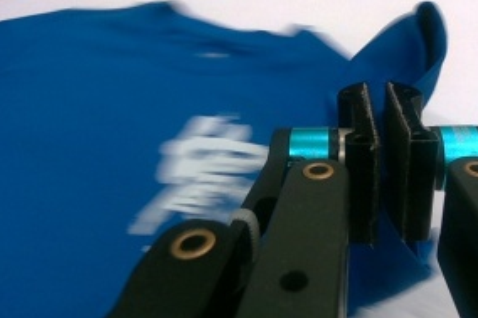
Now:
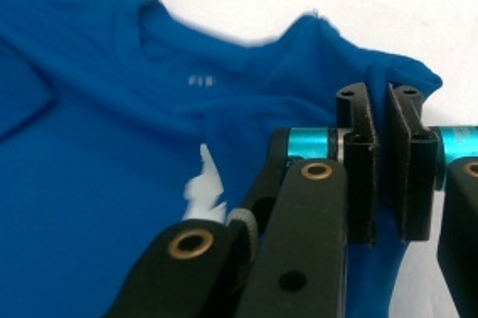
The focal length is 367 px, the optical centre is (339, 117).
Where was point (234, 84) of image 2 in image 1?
[227, 77]
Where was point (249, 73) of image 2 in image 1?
[240, 69]
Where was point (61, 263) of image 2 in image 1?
[81, 200]
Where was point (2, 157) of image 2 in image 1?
[23, 127]
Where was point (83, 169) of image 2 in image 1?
[98, 135]
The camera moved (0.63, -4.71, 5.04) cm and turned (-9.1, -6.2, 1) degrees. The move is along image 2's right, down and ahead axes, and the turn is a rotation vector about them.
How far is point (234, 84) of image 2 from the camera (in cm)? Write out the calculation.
In image 1: (227, 77)
Lens distortion: small
Without the rotation = (227, 77) rotated by (9.1, 6.2, -1) degrees = (265, 20)
Parallax in y = 20 − 84 = -64 px
Pixels from centre = 20 − 117 = -97 px
Depth = (focal length × move down − pixels from centre × move ahead) / parallax = (367 × (-4.71) − (-97) × 5.04) / (-64) = (-1728.57 − (-488.88)) / (-64) = -1239.69 / (-64) = 19.4 cm
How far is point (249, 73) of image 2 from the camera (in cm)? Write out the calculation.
In image 1: (240, 69)
Lens distortion: small
Without the rotation = (240, 69) rotated by (9.1, 6.2, -1) degrees = (278, 11)
Parallax in y = 11 − 73 = -62 px
Pixels from centre = 11 − 117 = -106 px
Depth = (focal length × move down − pixels from centre × move ahead) / parallax = (367 × (-4.71) − (-106) × 5.04) / (-62) = (-1728.57 − (-534.24)) / (-62) = -1194.33 / (-62) = 19.3 cm
